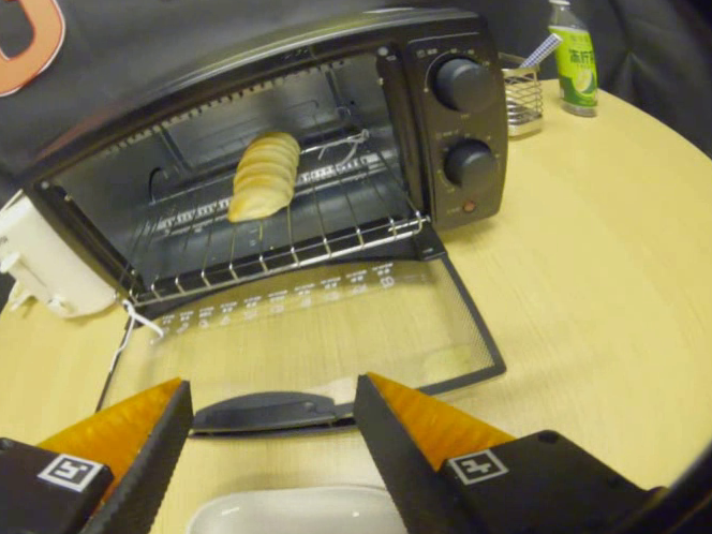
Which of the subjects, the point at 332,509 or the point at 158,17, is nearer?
the point at 332,509

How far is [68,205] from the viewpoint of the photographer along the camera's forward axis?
17.7 cm

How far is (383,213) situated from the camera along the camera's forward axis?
10.28 inches

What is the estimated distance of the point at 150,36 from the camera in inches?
14.84

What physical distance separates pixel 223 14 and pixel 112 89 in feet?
0.796

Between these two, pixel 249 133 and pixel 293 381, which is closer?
pixel 293 381

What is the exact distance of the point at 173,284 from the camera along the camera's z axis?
24.7 cm

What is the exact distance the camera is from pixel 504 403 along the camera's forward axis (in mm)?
183

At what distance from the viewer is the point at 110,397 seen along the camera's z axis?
0.223 m

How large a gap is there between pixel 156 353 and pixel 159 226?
0.142 m

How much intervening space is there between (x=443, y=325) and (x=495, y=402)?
0.232 feet

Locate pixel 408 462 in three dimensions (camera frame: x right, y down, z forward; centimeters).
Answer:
(1.9, 6.6, 8.9)

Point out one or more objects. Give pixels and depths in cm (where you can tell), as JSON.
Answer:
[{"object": "wire rack", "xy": [276, 233]}, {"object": "black toaster oven", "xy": [453, 125], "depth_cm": 19.0}, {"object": "round wooden table", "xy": [628, 287]}, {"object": "white power adapter", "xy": [40, 260], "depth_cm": 21.9}, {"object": "wire holder", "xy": [522, 95]}, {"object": "green bottle", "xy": [575, 58]}]

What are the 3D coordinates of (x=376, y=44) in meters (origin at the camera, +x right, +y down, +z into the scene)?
(0.019, -0.128, 0.146)

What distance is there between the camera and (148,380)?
0.232 meters

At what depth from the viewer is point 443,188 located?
22.6cm

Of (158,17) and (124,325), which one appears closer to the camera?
(124,325)

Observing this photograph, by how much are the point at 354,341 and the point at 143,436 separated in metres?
0.163
